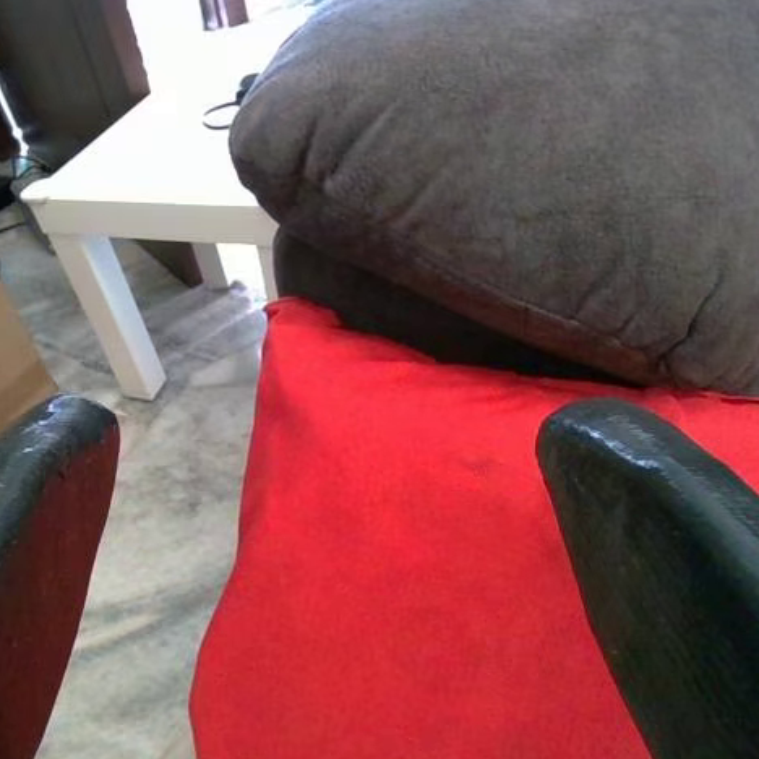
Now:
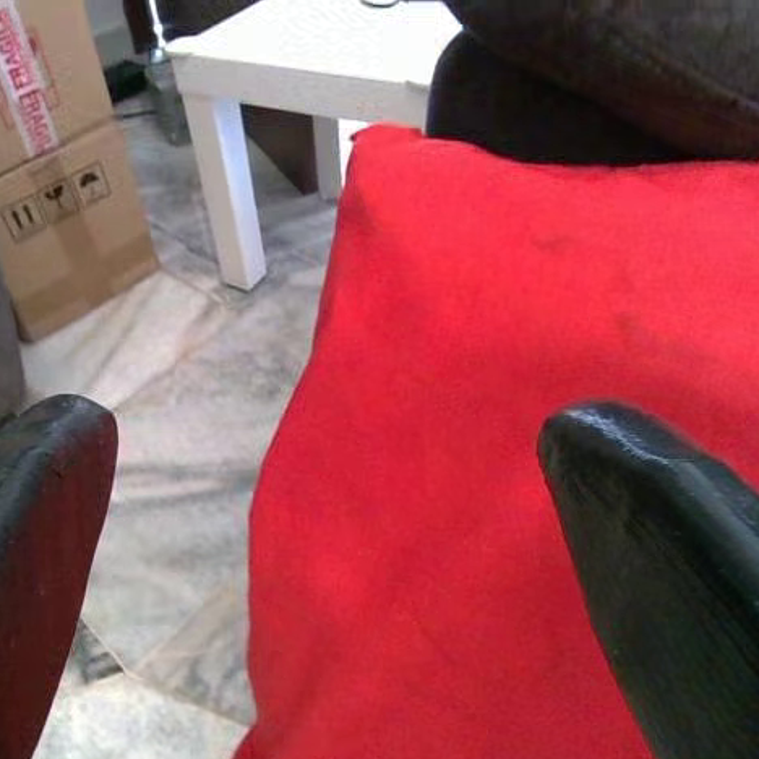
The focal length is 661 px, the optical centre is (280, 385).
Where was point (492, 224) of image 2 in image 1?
[343, 436]
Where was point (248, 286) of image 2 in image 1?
[151, 396]
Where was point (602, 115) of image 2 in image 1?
[423, 310]
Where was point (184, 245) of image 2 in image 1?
[78, 362]
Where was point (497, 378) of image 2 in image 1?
[374, 587]
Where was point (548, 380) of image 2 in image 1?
[419, 589]
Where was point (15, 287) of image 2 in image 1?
out of view
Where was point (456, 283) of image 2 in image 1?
[321, 494]
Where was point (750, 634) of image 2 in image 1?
on the gripper
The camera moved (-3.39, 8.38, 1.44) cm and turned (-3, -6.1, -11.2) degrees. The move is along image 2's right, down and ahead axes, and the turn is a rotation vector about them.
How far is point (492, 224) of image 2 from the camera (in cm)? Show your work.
In image 1: (343, 436)
Lens distortion: small
Corrected for the turn = (343, 436) rotated by (3, 6.1, 11.2) degrees = (406, 420)
Shift in y = 420 − 224 = 196 px
Pixels from centre = 420 − 385 = 35 px
Depth = (focal length × move down − pixels from centre × move ahead) ÷ shift = (661 × 8.38 − 35 × 1.44) ÷ 196 = (5539.18 − 50.4) ÷ 196 = 5488.78 ÷ 196 = 28.0 cm
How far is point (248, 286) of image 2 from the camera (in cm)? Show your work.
In image 1: (151, 396)
Lens distortion: small
Corrected for the turn = (151, 396) rotated by (3, 6.1, 11.2) degrees = (226, 344)
Shift in y = 344 − 286 = 58 px
Pixels from centre = 344 − 385 = -41 px
Depth = (focal length × move down − pixels from centre × move ahead) ÷ shift = (661 × 8.38 − (-41) × 1.44) ÷ 58 = (5539.18 − (-59.04)) ÷ 58 = 5598.22 ÷ 58 = 96.5 cm
